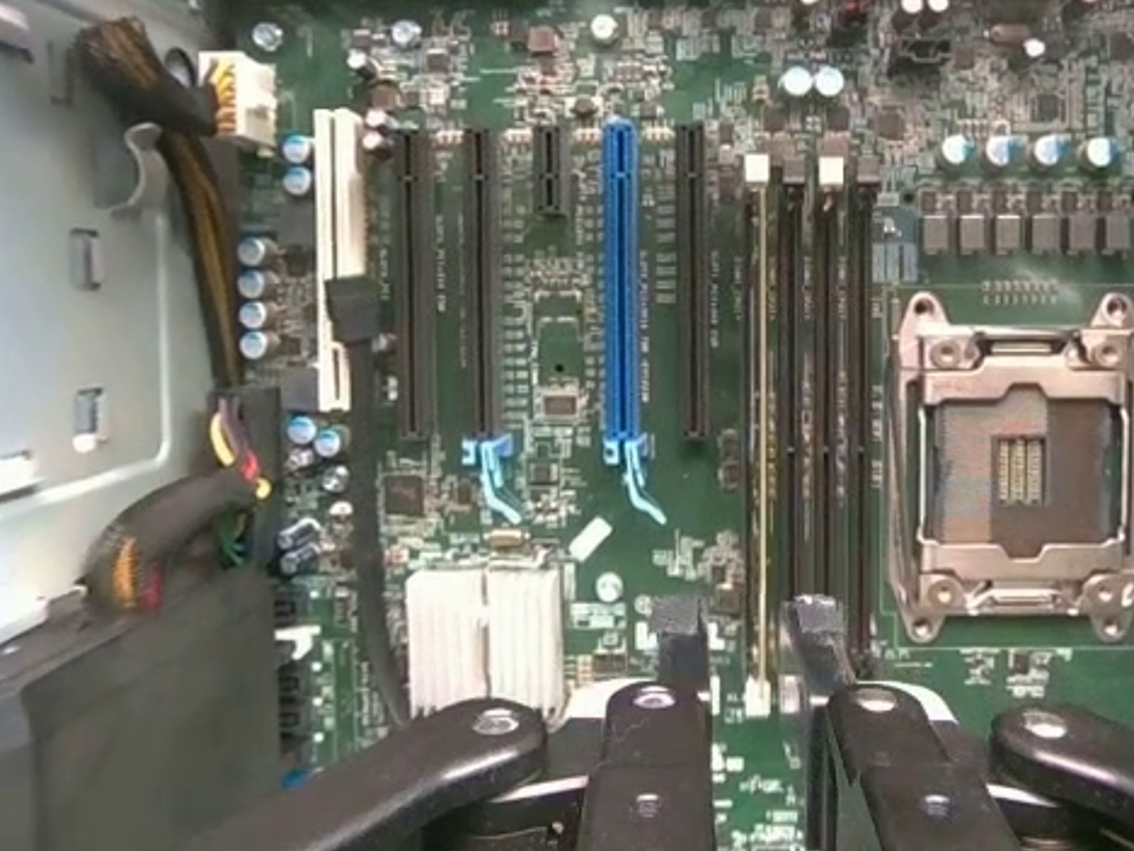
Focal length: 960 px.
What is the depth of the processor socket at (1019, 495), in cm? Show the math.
Physical span ≈ 8.5 cm
Opposite edges: (1017, 329), (1021, 615)
Span in the image = √((1021 - 1017)² + (615 - 329)²) = 286 px
Distance from the camera = focal length · physical span / span in the image = 960 · 8.5 / 286 = 28.5 cm
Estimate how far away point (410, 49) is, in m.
0.28
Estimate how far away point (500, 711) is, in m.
0.10
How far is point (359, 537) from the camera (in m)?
0.28
